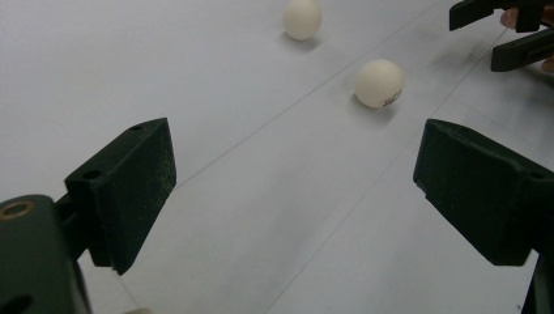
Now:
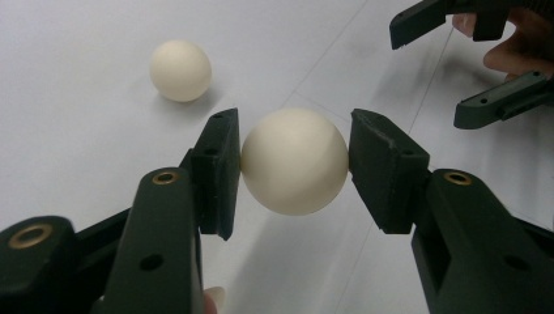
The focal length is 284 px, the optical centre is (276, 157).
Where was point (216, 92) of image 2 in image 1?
[319, 39]
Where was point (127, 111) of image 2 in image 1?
[261, 40]
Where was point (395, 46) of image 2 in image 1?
[452, 27]
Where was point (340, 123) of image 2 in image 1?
[404, 71]
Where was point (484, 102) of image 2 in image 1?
[513, 45]
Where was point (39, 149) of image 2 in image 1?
[210, 49]
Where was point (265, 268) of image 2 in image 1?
[346, 133]
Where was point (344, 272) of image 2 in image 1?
[398, 147]
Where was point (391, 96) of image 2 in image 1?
[444, 64]
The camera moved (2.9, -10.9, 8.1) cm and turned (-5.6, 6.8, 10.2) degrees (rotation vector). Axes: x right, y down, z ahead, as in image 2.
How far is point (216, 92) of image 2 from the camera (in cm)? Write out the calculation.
Same point in image 1: (319, 39)
Lens distortion: small
Corrected for the turn = (319, 39) rotated by (5.6, -6.8, -10.2) degrees = (261, 3)
Shift in y = 3 - 92 = -89 px
Pixels from centre = 3 - 157 = -154 px
Depth = (focal length * move down - pixels from centre * move ahead) / shift = (284 * (-10.9) - (-154) * 8.1) / (-89) = (-3095.6 - (-1247.4)) / (-89) = -1848.2 / (-89) = 20.8 cm
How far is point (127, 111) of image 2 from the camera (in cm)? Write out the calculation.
Same point in image 1: (261, 40)
Lens distortion: small
Corrected for the turn = (261, 40) rotated by (5.6, -6.8, -10.2) degrees = (201, 12)
Shift in y = 12 - 111 = -99 px
Pixels from centre = 12 - 157 = -145 px
Depth = (focal length * move down - pixels from centre * move ahead) / shift = (284 * (-10.9) - (-145) * 8.1) / (-99) = (-3095.6 - (-1174.5)) / (-99) = -1921.1 / (-99) = 19.4 cm
